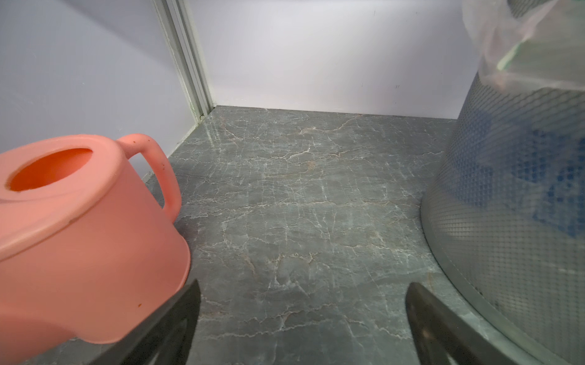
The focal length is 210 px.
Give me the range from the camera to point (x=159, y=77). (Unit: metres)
about 0.360 metres
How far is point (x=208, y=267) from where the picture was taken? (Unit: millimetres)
about 205 millimetres
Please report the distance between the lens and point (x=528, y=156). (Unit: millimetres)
about 112 millimetres
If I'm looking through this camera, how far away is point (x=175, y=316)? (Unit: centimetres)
about 8.1 centimetres
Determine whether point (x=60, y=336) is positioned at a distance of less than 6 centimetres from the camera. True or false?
false
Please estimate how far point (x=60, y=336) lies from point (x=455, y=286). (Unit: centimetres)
about 29.2 centimetres
